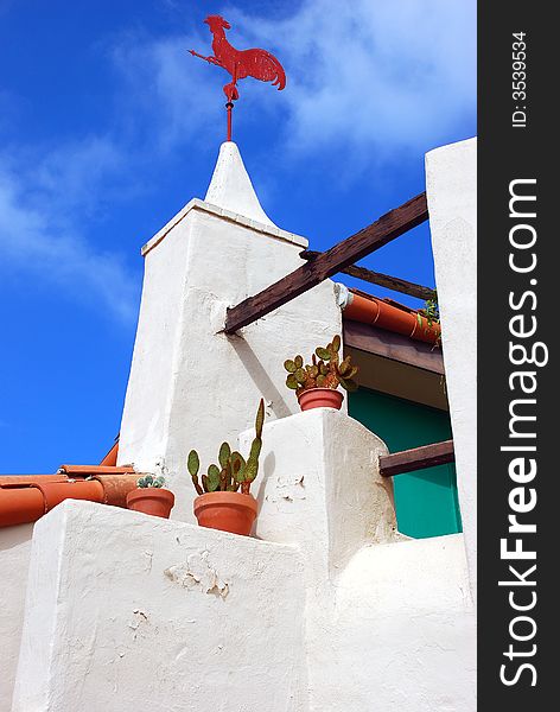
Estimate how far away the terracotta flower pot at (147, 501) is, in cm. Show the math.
Edge pixels: (127, 495), (174, 505)
Real span ≈ 25.2 cm
Span in the image = √((174 − 127)² + (505 − 495)²) = 48 px
Focal length ≈ 830 px
Depth = focal length × real span / span in the image = 830 × 25.2 / 48 = 435.8 cm
